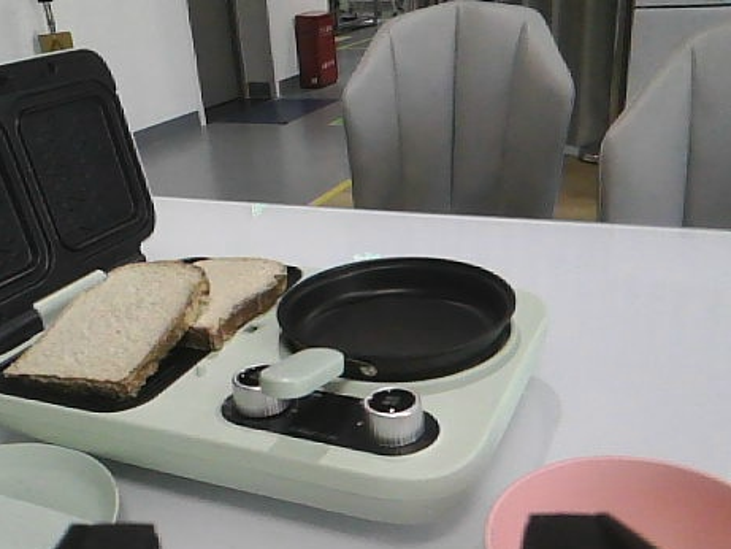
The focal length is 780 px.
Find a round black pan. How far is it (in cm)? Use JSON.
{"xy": [406, 318], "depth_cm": 56.7}
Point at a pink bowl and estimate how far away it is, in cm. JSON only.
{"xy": [712, 527], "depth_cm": 37.2}
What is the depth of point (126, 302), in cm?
55.9
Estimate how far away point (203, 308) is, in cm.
56.0
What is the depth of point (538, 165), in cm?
166.8
